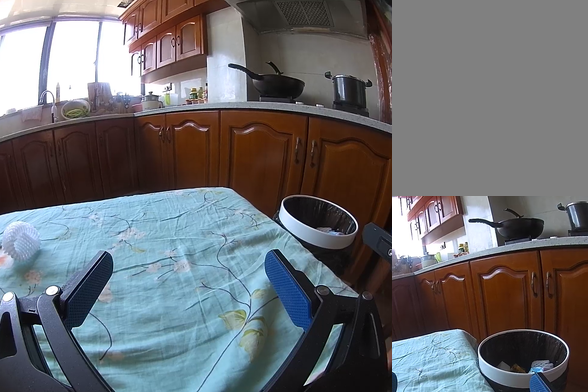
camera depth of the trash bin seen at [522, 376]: 0.23 meters.
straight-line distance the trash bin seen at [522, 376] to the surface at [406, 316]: 1.60 meters.
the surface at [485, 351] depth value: 0.35 meters.
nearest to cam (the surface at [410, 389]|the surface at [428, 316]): The surface at [410, 389].
